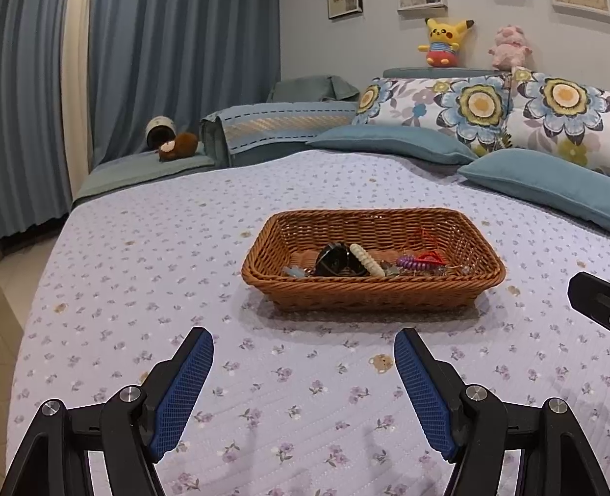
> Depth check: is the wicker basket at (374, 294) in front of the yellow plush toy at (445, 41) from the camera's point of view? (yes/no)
yes
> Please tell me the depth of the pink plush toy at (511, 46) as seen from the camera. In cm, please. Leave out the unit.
77.2
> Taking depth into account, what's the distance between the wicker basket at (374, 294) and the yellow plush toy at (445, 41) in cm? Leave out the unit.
131.7
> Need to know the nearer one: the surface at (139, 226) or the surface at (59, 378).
surface at (59, 378)
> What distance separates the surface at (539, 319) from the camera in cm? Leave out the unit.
27.6
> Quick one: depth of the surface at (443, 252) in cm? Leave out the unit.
41.5
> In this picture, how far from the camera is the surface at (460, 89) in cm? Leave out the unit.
88.9
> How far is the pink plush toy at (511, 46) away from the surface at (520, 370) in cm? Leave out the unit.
121.5
